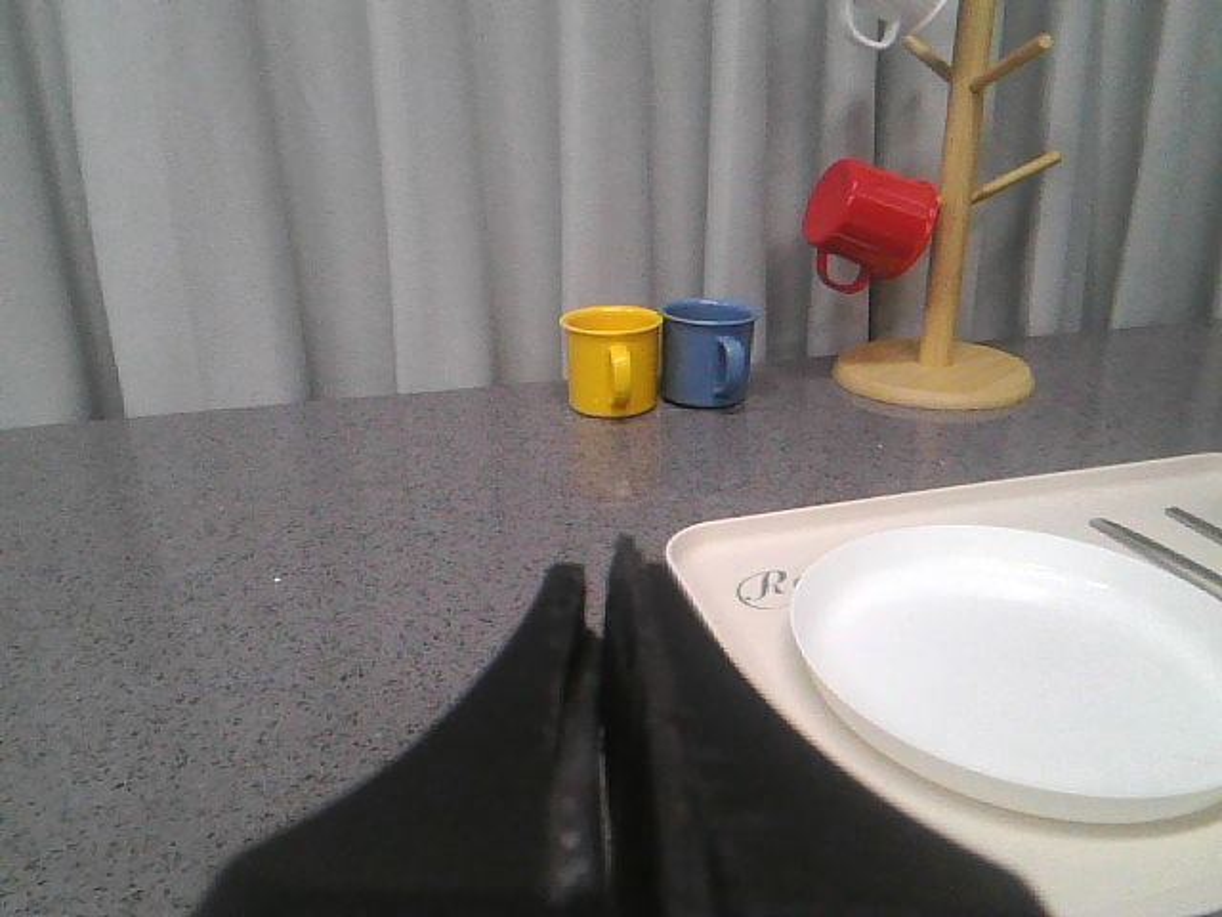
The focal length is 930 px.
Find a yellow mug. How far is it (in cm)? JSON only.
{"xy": [613, 339], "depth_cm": 66.5}
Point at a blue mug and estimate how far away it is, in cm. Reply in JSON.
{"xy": [707, 333], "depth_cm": 68.5}
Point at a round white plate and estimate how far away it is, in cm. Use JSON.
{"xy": [1033, 669], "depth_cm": 39.2}
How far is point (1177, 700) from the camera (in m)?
0.369
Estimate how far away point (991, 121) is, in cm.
80.1
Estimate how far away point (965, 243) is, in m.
0.718
